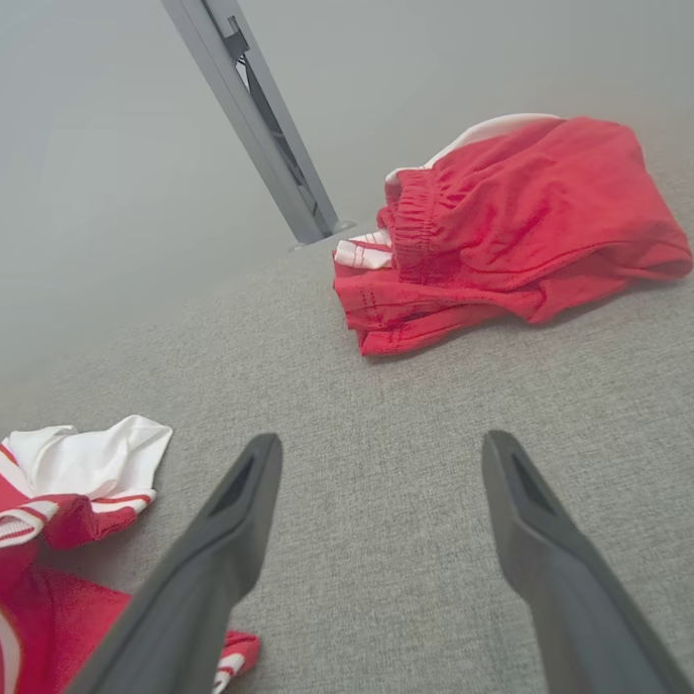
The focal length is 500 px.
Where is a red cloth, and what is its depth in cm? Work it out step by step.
Position in the image: (530, 225)
Edges: (335, 288), (652, 184)
Size in the image = sqrt((652 - 335)**2 + (288 - 184)**2) = 334 px
Physical size ~ 15.1 cm
Distance from the camera = focal length * physical size / size in the image = 500 * 15.1 / 334 = 22.6 cm
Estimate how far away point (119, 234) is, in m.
0.683
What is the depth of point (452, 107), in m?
0.616
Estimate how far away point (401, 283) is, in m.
0.244
